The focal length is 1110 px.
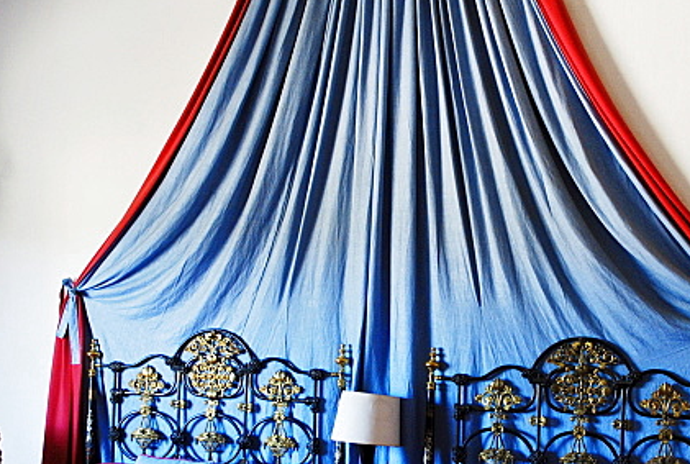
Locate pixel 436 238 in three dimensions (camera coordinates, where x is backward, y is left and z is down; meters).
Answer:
(-4.91, -0.41, 0.03)

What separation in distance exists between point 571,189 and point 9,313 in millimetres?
3014

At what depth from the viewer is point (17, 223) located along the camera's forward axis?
5.97 m

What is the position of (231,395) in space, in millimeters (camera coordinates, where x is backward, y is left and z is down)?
(-5279, 524, 772)

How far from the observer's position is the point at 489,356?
4.78 meters

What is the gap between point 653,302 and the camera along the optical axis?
4.54 meters

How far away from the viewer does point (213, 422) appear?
532cm

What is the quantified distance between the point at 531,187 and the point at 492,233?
260mm

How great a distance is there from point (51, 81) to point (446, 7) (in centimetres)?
215

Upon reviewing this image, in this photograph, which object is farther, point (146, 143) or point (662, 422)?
point (146, 143)

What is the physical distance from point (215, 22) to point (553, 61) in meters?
1.73

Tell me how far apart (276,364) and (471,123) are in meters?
1.43

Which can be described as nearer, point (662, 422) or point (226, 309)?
point (662, 422)

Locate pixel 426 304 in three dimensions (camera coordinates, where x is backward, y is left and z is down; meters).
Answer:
(-4.94, -0.37, 0.32)

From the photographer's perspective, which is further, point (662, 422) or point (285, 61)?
point (285, 61)

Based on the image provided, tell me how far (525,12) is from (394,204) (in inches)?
39.8

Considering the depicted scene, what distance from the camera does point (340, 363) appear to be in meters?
5.03

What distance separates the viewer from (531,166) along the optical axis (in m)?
4.76

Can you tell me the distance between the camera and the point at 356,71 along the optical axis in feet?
16.9

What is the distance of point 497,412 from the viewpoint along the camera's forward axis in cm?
472

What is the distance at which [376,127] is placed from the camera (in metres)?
5.06
